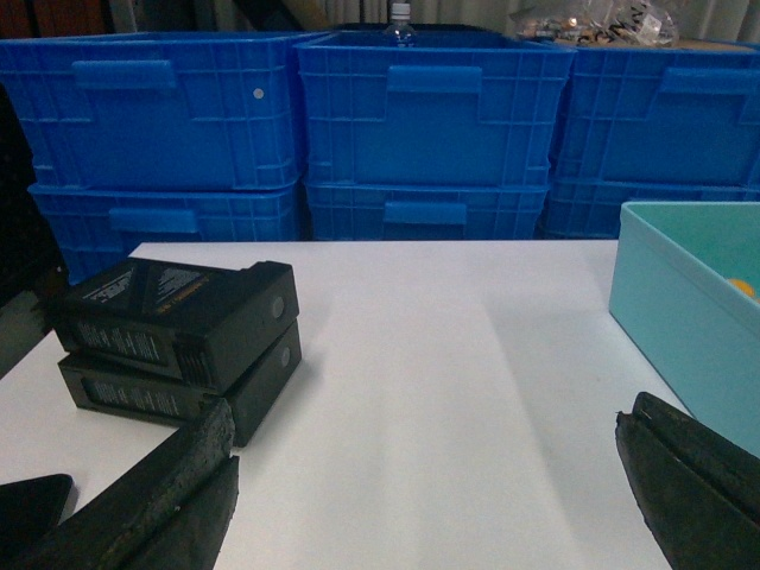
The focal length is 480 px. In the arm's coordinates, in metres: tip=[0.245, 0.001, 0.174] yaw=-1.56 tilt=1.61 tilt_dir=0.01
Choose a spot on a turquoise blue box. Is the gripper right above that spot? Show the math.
Turquoise blue box: at (692, 323)
Spot straight below the gripper: below the picture
Gap right in the picture ~ 0.191 m
Gap up in the picture ~ 0.191 m
Picture right, in the arm's axes = (cos(yaw), sin(yaw)) = (cos(-1.56), sin(-1.56)) = (0.011, -1.000)
Picture up, in the arm's axes = (-sin(yaw), cos(yaw)) = (1.000, 0.011)
Move = gap right * picture right + gap up * picture up = 0.191 * (0.011, -1.000) + 0.191 * (1.000, 0.011) = (0.193, -0.189) m
New position = tip + move = (0.245, 0.001) + (0.193, -0.189) = (0.438, -0.188) m
Length of the move = sqrt(0.193**2 + (-0.189)**2) = 0.270 m
Lined up (within 0.02 m)? 0.270 >= 0.02, so no
